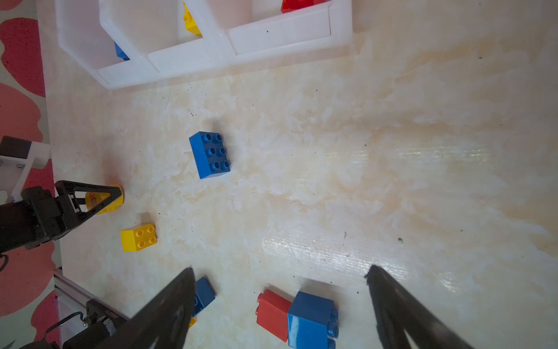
Q1. 10 centimetres — is pixel x=182, y=50 closer than that to the camera? Return a boolean.
A1. false

Q2. 30 centimetres — is pixel x=366, y=200 closer than that to the camera? Return a boolean.
A2. true

Q3. 14 centimetres — is pixel x=174, y=61 closer than that to the camera? Return a boolean.
A3. false

Q4. 30 centimetres — is pixel x=360, y=174 closer than that to the camera? Return a boolean.
A4. true

